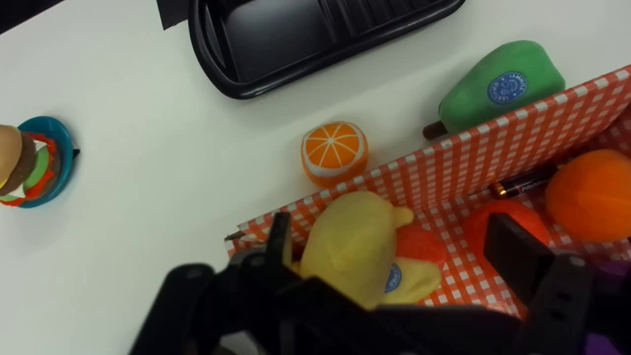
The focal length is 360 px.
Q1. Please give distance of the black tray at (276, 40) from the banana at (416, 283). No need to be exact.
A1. 0.26 m

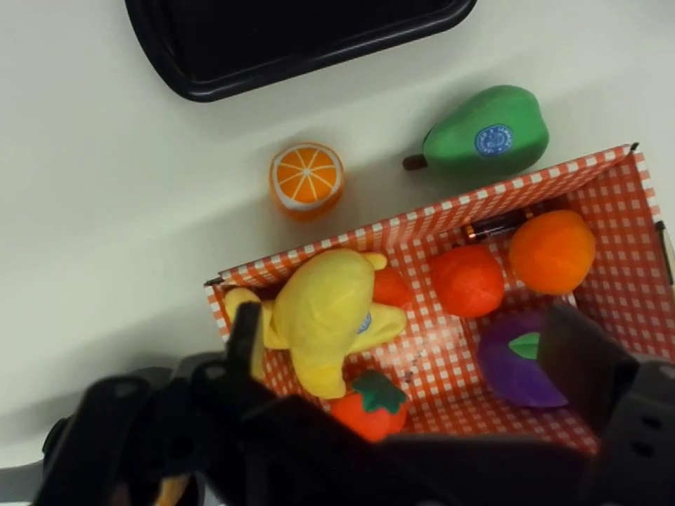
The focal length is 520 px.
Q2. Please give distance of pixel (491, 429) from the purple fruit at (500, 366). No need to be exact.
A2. 0.05 m

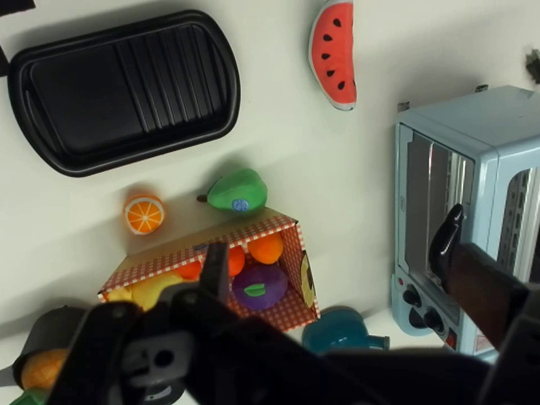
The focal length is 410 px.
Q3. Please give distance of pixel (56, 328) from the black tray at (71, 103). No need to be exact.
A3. 0.30 m

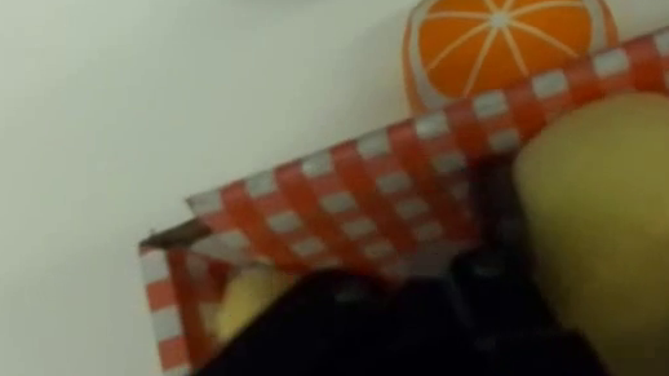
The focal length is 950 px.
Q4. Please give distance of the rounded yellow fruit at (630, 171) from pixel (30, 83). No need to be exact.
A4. 0.23 m

